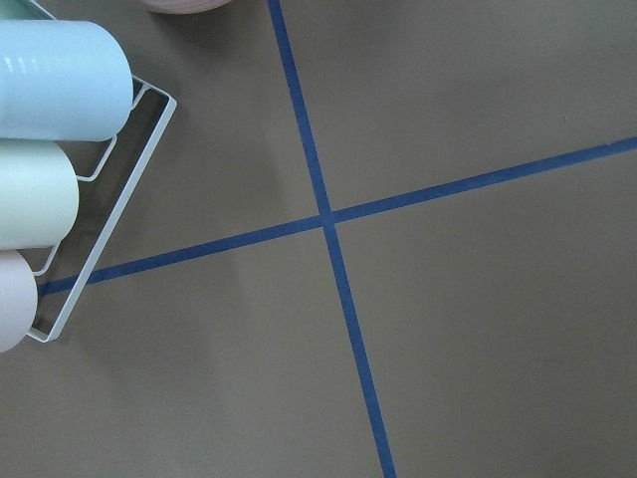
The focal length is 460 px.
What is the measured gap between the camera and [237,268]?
382 mm

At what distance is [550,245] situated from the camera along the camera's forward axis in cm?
37.1

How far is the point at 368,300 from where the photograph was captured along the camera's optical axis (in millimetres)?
376

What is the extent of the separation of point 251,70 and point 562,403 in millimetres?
370

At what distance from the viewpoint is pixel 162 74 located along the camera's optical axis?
0.39 meters

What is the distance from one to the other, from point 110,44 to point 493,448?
40.0cm

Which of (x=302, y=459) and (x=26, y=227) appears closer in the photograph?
(x=26, y=227)

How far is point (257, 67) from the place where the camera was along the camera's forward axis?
385 mm

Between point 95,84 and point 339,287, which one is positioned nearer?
point 95,84

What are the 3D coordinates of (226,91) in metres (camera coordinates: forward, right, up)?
(0.386, -0.077, 0.126)

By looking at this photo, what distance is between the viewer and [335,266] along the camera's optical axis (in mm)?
378

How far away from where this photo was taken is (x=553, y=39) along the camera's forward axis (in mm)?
375

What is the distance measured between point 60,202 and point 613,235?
405 millimetres

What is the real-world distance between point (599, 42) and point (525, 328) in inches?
9.41

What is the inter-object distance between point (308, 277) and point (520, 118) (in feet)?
0.70

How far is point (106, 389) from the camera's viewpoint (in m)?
0.38

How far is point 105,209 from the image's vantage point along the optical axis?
1.266 feet

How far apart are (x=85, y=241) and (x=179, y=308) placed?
0.319 feet

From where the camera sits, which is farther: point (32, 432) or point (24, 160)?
point (32, 432)

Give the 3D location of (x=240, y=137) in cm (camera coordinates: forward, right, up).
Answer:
(38.4, -6.5, 8.6)

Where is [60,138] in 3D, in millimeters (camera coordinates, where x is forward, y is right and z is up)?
(282, -158, 63)
